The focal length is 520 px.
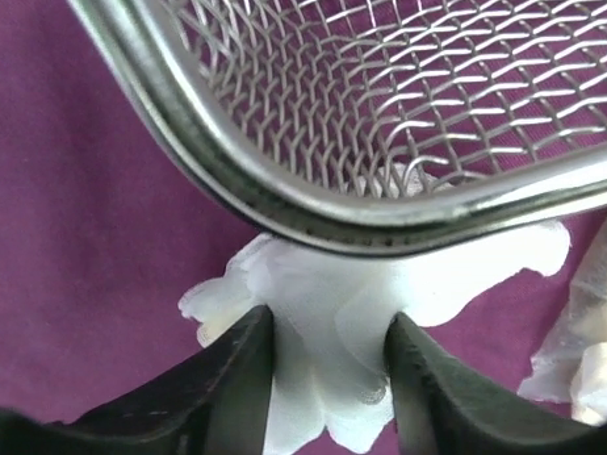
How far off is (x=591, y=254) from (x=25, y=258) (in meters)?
0.165

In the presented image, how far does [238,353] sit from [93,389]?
11.7 centimetres

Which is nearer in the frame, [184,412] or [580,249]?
[184,412]

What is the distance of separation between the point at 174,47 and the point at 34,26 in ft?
0.280

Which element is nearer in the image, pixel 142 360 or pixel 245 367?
pixel 245 367

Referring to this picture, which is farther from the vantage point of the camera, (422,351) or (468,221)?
(422,351)

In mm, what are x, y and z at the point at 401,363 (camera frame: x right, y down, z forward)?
(21, 29, 107)

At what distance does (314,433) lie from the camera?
0.142m

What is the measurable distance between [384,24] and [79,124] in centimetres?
7.7

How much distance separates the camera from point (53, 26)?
4.61 inches

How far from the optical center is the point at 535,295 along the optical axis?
15.8 centimetres

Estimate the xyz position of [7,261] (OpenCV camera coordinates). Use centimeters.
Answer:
(-8.7, 1.0, 15.6)

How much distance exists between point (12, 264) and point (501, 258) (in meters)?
0.139

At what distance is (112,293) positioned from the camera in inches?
6.48

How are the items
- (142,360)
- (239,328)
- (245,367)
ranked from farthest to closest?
(142,360) → (239,328) → (245,367)

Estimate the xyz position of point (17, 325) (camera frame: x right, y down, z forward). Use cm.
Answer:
(-9.4, 3.2, 17.3)

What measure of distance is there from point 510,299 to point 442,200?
0.113m

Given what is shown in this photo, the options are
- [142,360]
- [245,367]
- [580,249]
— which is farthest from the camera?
[142,360]

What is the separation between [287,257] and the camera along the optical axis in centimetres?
12.7

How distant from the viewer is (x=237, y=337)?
4.50 inches

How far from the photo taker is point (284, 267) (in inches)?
5.01

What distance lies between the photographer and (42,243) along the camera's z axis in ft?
0.500

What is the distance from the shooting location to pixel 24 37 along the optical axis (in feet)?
0.390
